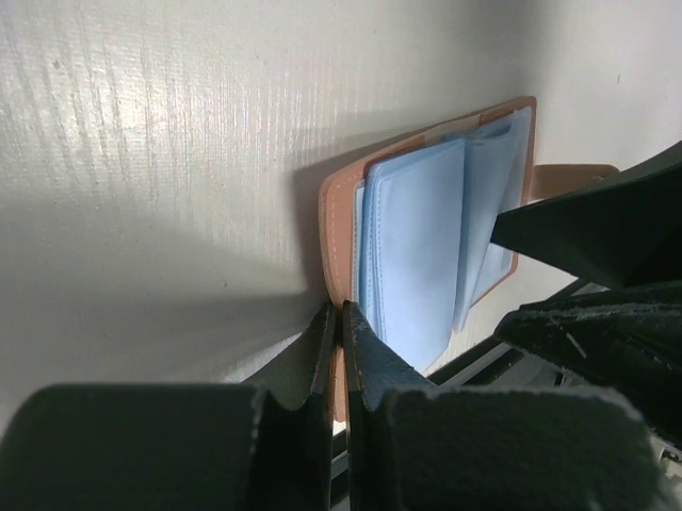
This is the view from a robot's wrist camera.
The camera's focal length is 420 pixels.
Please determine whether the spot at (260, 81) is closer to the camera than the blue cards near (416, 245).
Yep.
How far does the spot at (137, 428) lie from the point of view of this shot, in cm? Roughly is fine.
It's 3cm away.
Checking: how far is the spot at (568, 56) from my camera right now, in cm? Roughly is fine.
23cm or so.
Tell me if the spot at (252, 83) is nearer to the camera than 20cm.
Yep.
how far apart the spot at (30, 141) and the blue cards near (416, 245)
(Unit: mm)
I'd say 118mm.
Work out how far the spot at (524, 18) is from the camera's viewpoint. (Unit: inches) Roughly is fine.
It's 7in away.
